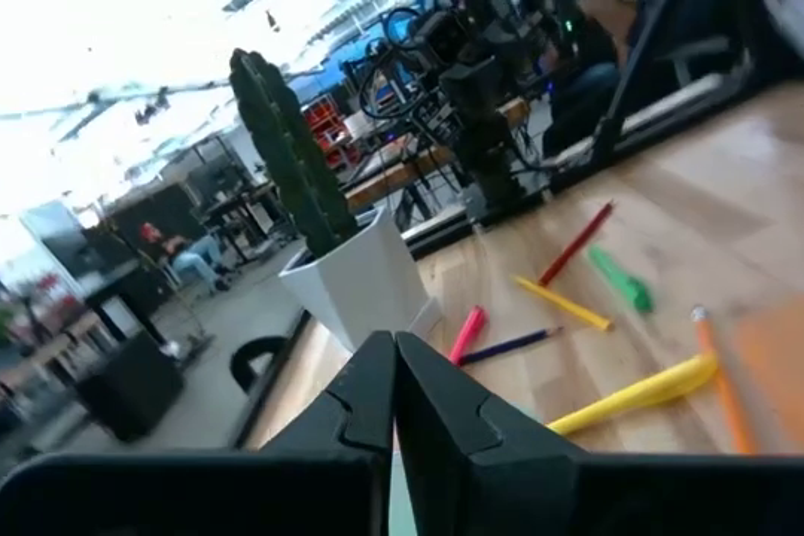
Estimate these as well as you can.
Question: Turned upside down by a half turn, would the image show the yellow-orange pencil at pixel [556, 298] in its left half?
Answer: yes

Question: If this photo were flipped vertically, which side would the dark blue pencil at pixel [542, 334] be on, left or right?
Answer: right

